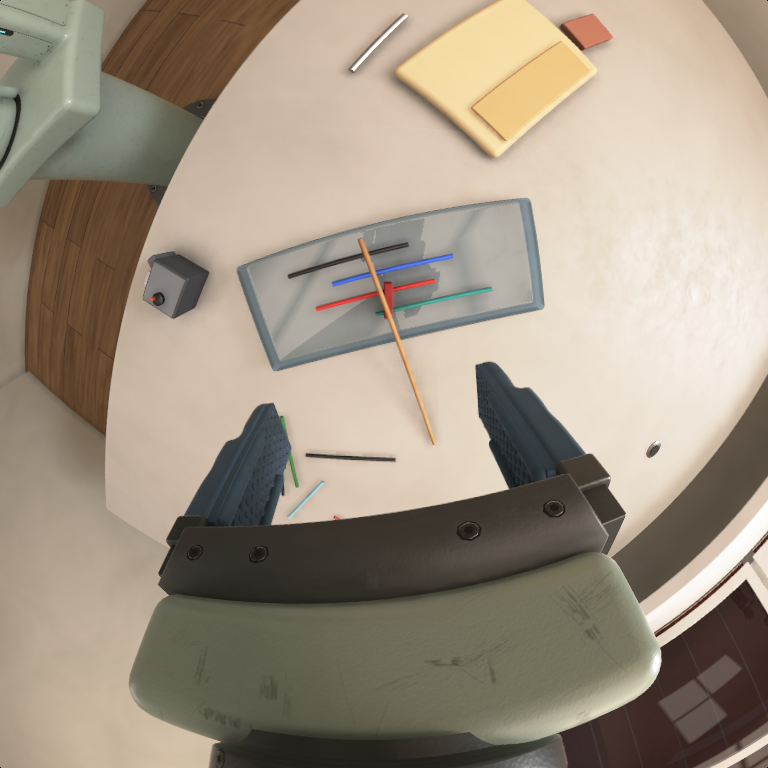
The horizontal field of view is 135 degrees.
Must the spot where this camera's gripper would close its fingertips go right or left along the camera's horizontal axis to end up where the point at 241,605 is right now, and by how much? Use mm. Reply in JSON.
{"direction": "left", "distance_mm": 24}

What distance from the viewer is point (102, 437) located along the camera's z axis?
1.433 meters

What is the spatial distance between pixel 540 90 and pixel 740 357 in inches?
34.95

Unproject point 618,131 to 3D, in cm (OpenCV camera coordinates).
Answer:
(40.1, -43.2, 33.6)

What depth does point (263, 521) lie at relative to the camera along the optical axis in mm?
110

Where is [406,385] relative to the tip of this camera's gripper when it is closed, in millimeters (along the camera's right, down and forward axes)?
(40, -9, 387)

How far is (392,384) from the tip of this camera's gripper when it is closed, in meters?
0.387

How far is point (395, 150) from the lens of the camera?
378 mm

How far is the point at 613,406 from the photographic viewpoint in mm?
573

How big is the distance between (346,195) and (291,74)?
0.226m

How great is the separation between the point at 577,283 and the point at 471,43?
424 millimetres

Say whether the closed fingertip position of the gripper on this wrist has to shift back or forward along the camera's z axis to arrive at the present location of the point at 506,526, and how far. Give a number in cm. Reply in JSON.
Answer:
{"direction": "back", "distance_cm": 9.8}

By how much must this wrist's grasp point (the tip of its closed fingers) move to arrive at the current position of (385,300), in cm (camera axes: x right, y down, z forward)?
(0.5, -12.3, 27.4)

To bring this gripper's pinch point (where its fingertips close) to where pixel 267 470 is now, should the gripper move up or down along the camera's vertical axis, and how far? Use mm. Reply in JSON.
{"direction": "down", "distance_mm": 24}

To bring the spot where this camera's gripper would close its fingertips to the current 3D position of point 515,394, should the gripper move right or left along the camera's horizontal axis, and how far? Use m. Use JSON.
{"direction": "right", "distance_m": 0.051}

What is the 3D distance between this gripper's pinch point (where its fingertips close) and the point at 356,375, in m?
0.381

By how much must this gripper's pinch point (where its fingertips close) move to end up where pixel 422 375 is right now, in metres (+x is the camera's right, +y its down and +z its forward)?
(0.066, -0.026, 0.380)

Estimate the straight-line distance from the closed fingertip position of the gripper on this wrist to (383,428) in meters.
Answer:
0.429

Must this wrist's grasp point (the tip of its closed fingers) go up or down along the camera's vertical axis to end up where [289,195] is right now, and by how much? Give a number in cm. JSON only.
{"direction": "up", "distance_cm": 28.2}

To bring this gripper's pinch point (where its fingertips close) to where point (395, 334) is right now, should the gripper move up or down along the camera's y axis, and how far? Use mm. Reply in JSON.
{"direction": "up", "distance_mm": 81}
